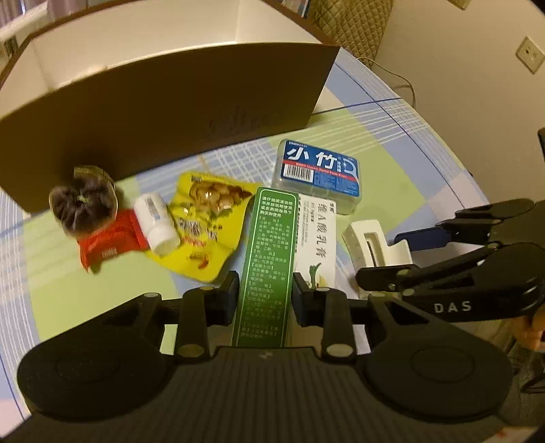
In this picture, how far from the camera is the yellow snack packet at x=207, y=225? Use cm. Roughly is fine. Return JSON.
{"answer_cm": 21}

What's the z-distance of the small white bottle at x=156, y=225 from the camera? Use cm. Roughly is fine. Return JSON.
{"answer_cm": 19}

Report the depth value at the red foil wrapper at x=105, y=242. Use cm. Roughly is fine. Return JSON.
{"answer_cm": 17}

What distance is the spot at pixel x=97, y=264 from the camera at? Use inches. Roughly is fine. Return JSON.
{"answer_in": 7}

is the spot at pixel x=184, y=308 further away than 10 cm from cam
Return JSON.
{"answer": false}

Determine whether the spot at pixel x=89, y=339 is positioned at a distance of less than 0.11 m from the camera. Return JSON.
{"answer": true}

